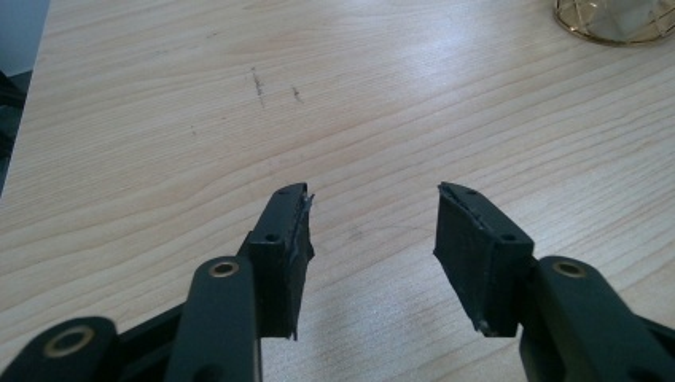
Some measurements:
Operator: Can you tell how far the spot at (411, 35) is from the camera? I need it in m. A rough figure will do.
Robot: 0.23 m
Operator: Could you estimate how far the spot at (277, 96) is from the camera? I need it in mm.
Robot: 208 mm
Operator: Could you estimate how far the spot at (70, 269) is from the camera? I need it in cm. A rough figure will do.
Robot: 15 cm
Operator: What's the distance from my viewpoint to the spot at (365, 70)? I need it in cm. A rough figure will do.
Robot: 21 cm
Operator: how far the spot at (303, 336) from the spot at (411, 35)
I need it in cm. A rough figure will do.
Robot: 20 cm
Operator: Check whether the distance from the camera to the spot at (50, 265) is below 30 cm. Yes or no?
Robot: Yes
